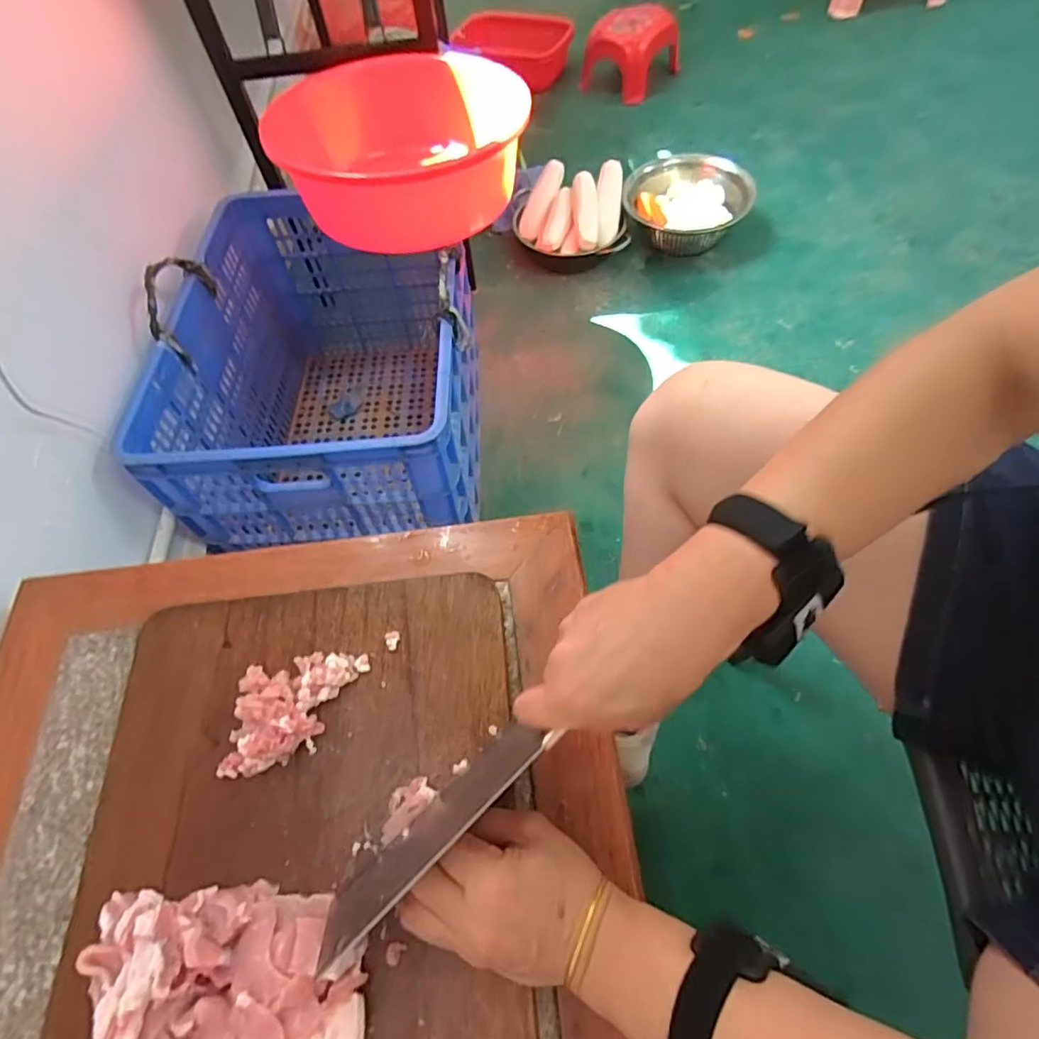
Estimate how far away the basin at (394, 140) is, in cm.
90.5
